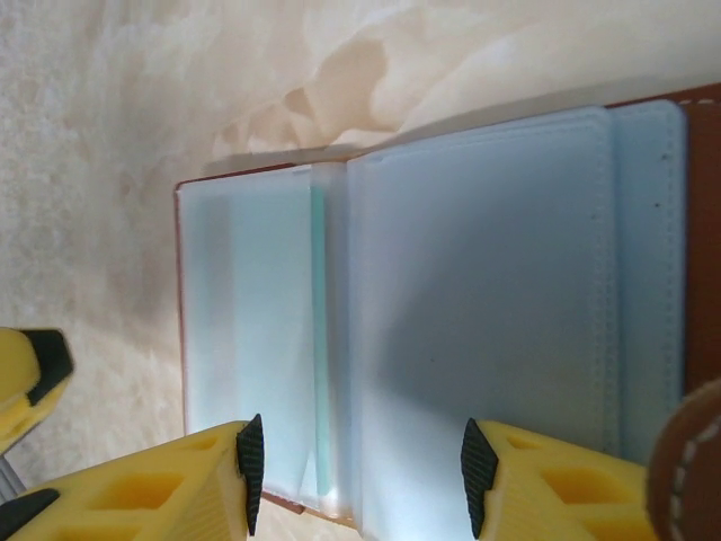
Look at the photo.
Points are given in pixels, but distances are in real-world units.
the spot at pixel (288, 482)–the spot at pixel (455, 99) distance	11.1 cm.
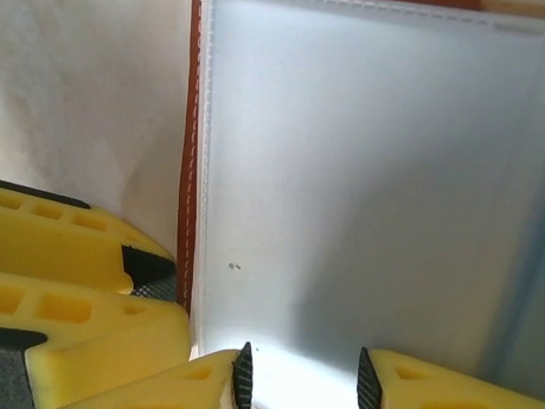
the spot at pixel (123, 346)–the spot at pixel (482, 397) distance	6.7 cm.
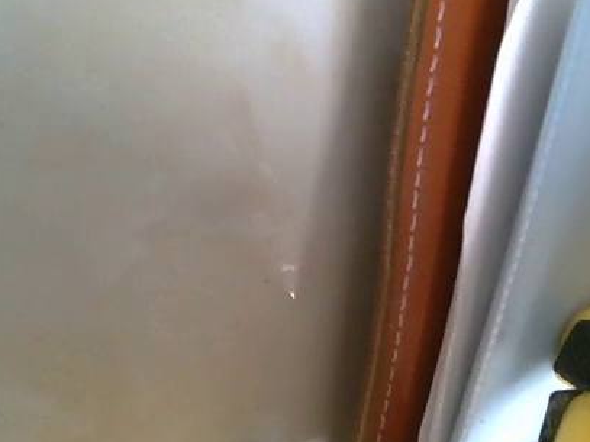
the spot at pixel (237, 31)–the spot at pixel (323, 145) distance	1.9 cm.
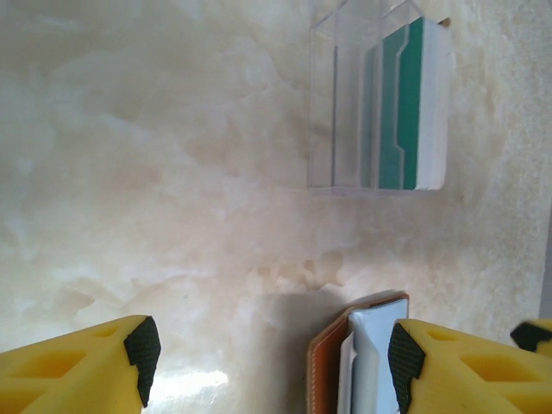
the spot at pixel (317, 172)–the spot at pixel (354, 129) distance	4.8 cm.
